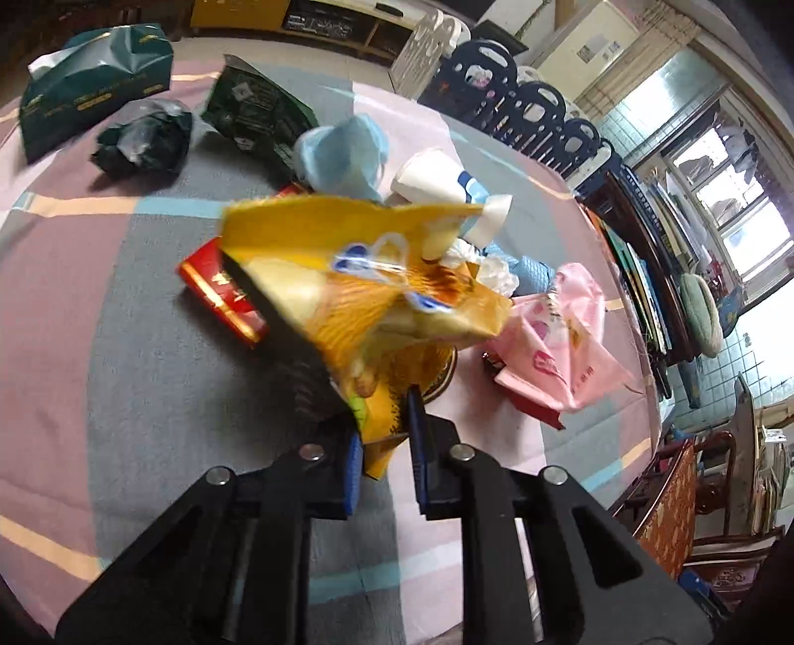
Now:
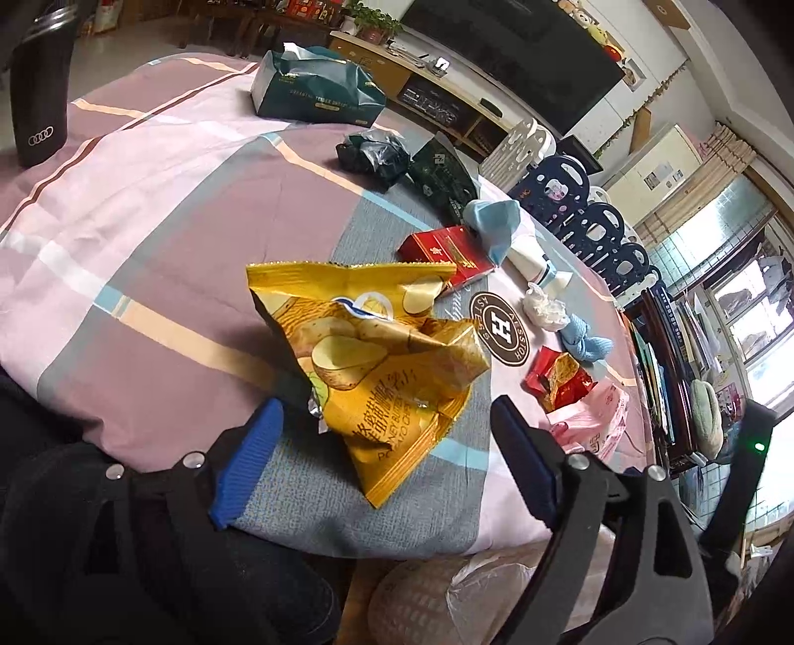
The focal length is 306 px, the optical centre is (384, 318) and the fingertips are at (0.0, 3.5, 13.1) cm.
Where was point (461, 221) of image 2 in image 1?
[295, 172]
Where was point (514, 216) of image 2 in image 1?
[361, 146]
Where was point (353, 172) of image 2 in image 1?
[126, 178]
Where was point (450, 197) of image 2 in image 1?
[276, 140]
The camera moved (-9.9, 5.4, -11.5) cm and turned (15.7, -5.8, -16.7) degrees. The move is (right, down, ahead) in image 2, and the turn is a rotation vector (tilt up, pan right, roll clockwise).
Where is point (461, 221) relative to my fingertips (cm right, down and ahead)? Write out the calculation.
In image 1: (295, 172)
Lens distortion: too large to triangulate
Estimated depth ≈ 31.1 cm
Right of the camera ≈ 8.4 cm
Down from the camera ≈ -10.6 cm
From the fingertips = (right, down, depth) - fingertips = (8.4, -10.6, 31.1) - (0.0, 3.5, 13.1) = (8.4, -14.1, 18.0) cm
Is that point where the fingertips would close? no
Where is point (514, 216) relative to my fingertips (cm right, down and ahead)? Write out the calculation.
In image 1: (361, 146)
Lens distortion: too large to triangulate
Estimated depth ≈ 25.6 cm
Right of the camera ≈ 12.2 cm
Down from the camera ≈ -9.6 cm
From the fingertips = (right, down, depth) - fingertips = (12.2, -9.6, 25.6) - (0.0, 3.5, 13.1) = (12.2, -13.1, 12.5) cm
Is that point where the fingertips would close? no
